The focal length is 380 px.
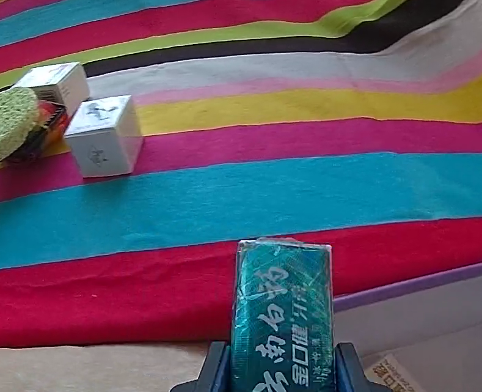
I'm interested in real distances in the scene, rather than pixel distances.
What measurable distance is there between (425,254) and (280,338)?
13.8 centimetres

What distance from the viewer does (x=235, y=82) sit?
1.087 ft

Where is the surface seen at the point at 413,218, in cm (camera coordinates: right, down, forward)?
(10.6, 1.2, 21.5)

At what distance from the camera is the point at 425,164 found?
0.250 metres

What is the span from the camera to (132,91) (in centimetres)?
33.7

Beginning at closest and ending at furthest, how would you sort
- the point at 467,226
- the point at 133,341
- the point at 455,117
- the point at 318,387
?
the point at 318,387 → the point at 133,341 → the point at 467,226 → the point at 455,117

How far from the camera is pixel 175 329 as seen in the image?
0.182 metres

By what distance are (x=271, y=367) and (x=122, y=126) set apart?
193 mm

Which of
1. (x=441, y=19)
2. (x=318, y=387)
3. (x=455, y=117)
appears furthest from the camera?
(x=441, y=19)

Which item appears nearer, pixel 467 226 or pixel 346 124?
pixel 467 226

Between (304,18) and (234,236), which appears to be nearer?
(234,236)

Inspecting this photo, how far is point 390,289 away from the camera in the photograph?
0.589ft

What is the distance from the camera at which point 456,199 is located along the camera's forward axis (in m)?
0.226

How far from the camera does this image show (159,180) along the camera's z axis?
25.0cm

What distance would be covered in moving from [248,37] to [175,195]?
248mm

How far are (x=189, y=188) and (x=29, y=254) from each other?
11.6 cm

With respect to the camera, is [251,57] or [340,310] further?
[251,57]

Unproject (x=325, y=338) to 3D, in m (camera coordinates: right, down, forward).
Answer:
(0.023, 0.039, 0.098)

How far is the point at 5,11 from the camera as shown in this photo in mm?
461

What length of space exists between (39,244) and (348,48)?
353 mm

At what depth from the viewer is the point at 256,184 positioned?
0.241m

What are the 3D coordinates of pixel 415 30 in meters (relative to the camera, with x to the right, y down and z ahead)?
(0.178, -0.183, 0.343)

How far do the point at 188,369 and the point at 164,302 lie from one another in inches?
1.64
